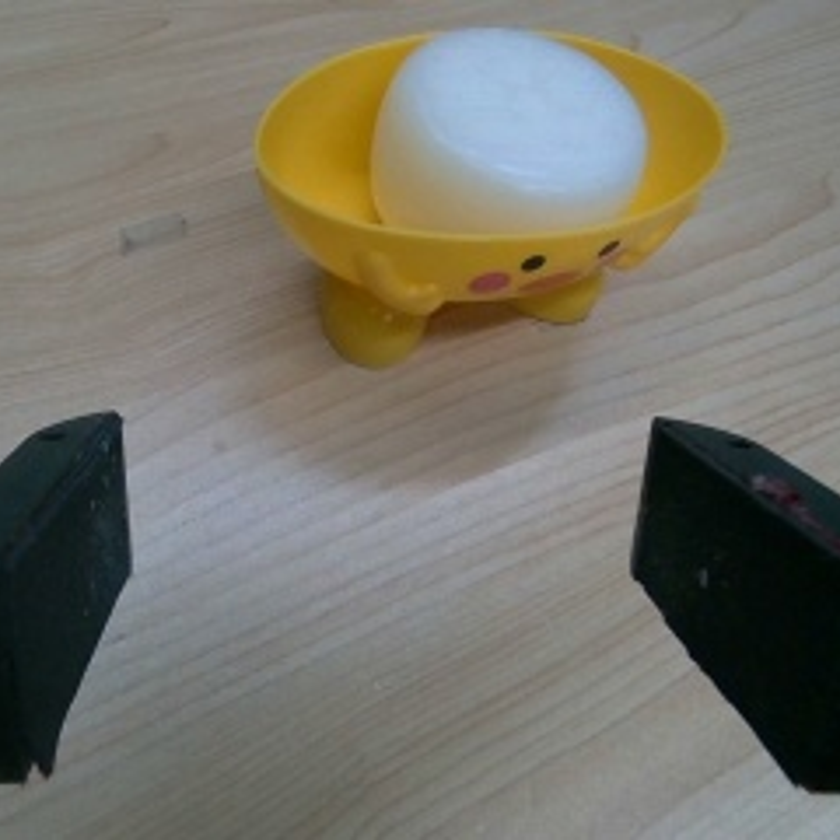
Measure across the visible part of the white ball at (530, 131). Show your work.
Real span ≈ 6.4 cm
Edges: (376, 131), (645, 131)
Span in pixels = 645 - 376 = 269 px
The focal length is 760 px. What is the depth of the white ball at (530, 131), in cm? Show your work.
Depth = focal length · real span / span in pixels = 760 · 6.4 / 269 = 18.1 cm
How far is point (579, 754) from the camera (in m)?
0.17
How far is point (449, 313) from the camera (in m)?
0.23
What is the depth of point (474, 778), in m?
0.16
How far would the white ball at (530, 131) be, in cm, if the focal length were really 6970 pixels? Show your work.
Depth = focal length · real span / span in pixels = 6970 · 6.4 / 269 = 165.8 cm
